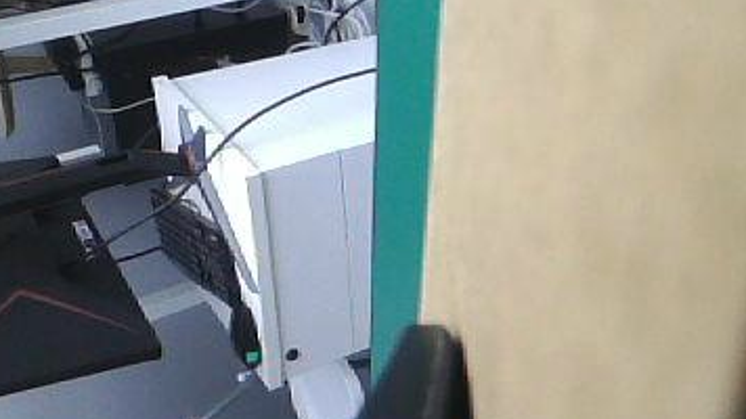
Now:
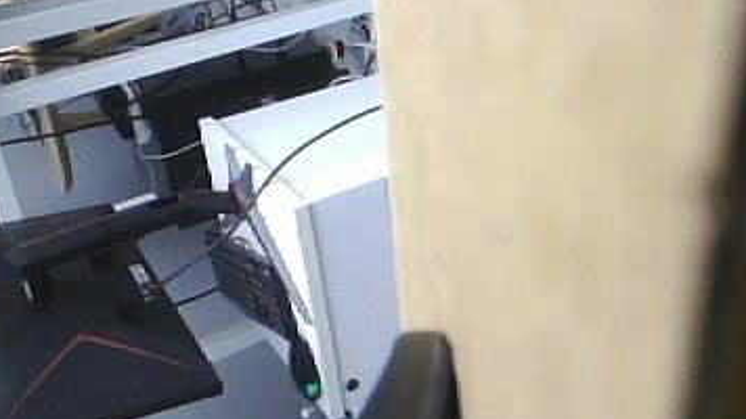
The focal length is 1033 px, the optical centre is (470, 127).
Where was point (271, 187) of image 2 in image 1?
[224, 153]
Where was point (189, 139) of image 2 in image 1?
[140, 95]
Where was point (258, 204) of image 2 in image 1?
[210, 168]
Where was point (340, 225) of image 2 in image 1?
[292, 195]
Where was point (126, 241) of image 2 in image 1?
[71, 198]
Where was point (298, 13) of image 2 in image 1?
out of view
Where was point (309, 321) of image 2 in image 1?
[253, 289]
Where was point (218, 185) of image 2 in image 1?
[168, 146]
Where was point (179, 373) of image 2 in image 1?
[119, 335]
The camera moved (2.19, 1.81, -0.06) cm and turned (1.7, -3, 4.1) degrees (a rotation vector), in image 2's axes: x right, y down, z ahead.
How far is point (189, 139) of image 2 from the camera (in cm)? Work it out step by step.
Match in image 1: (140, 95)
Lens distortion: small
Without the rotation = (140, 95) rotated by (-1.7, 3, -4.1) degrees = (198, 147)
Shift in x = 198 − 189 = 9 px, too small to triangulate
Depth ≈ 208.9 cm
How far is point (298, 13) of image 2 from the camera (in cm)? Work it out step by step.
Match in image 1: out of view, so can't triangulate
Depth ≈ 197.5 cm
